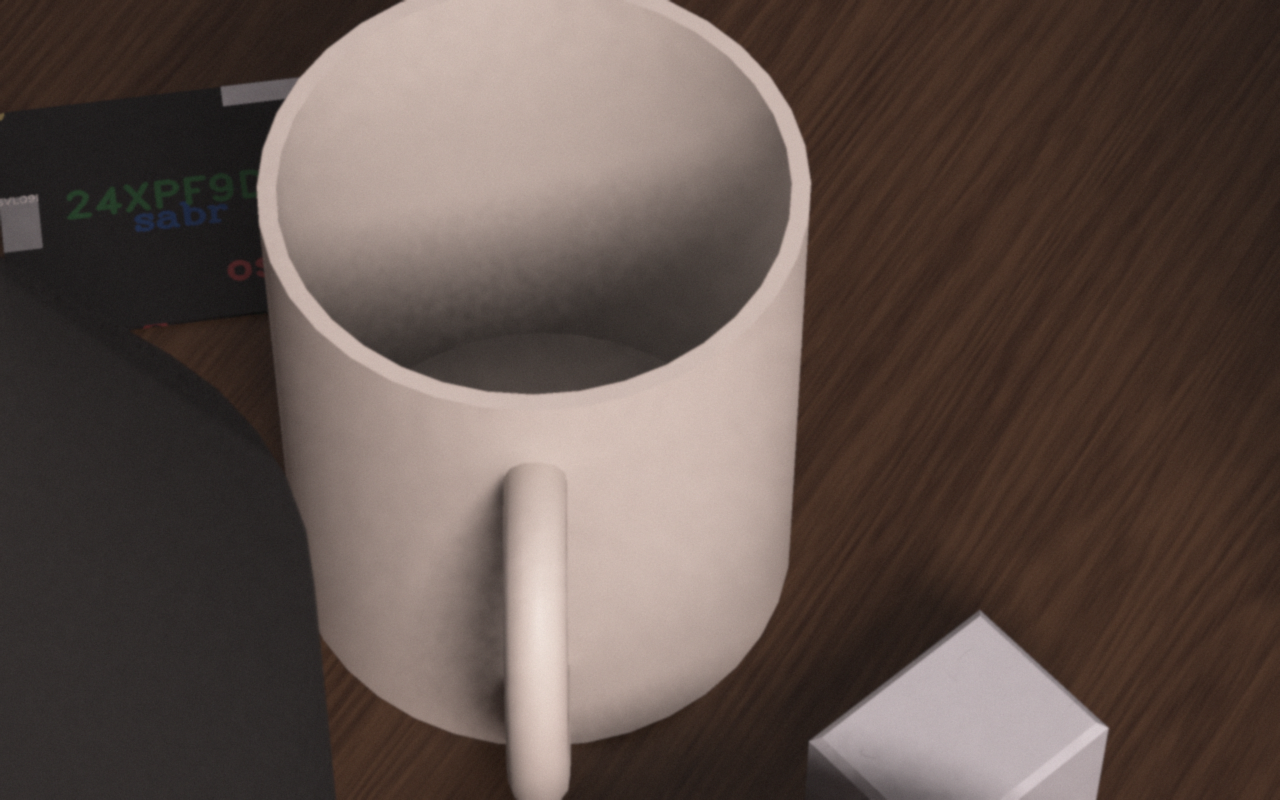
Input: Could you estimate how much farther the mug seen at <535, 275> is from the camera than pixel <135, 466>?
Output: 32.0 centimeters
Input: How far back from the lens is pixel <1110, 350>?
Output: 80.8 centimeters
Input: Let me know whether pixel <1237, 578> is farther from the camera than 50 centimeters. Write 1 for yes and 0 for no.
Output: 1
Input: Where along the depth axis is pixel <802, 350>, counting from the camera?
Output: 80.8 centimeters
Input: What is the distance between pixel <735, 564> and the mug seen at <535, 275>, measured point to point?
Output: 7.9 centimeters
Input: In this picture, how far from the camera is pixel <931, 522>?
Output: 78.6 centimeters
Input: Camera-to-pixel <735, 564> range?
Output: 74.0 centimeters
